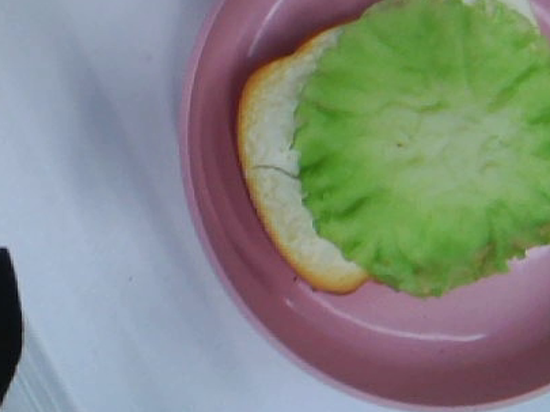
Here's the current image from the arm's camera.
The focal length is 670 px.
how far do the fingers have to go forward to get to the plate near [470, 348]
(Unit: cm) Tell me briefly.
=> Estimated 12.3 centimeters.
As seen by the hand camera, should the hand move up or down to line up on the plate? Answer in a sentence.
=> Move the hand down.
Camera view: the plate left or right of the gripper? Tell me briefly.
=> Right, that's it.
